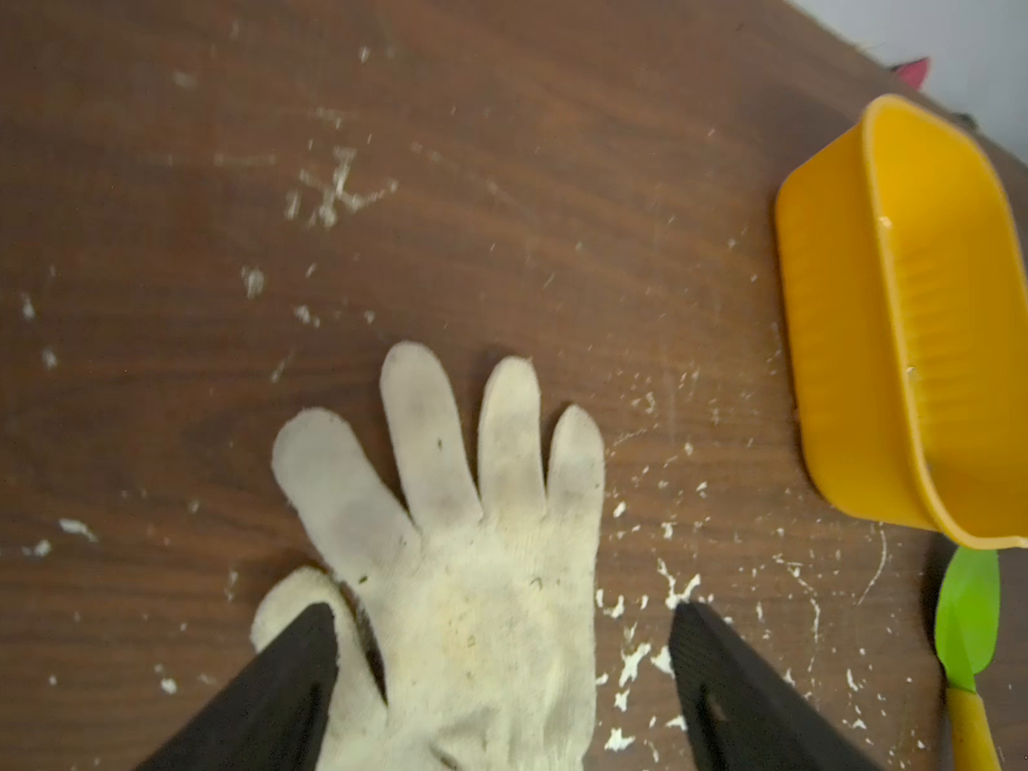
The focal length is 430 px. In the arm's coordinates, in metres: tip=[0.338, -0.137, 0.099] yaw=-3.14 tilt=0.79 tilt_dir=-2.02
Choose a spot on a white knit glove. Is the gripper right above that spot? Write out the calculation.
White knit glove: pixel (479, 534)
Spot straight below the gripper: (417, 566)
Error right in the image: about 0.025 m
Error up in the image: about 0.010 m
Image right, in the arm's axes = (cos(yaw), sin(yaw)) = (cos(-3.14), sin(-3.14)) = (-1.000, -0.002)
Image up, in the arm's axes = (-sin(yaw), cos(yaw)) = (0.002, -1.000)
Move = error right * image right + error up * image up = 0.025 * (-1.000, -0.002) + 0.010 * (0.002, -1.000) = (-0.025, -0.010) m
New position = tip + move = (0.338, -0.137) + (-0.025, -0.010) = (0.313, -0.147) m
Distance to move = sqrt((-0.025)^2 + (-0.010)^2) = 0.027 m
Lined up (within 0.02 m)? 0.027 >= 0.02, so no
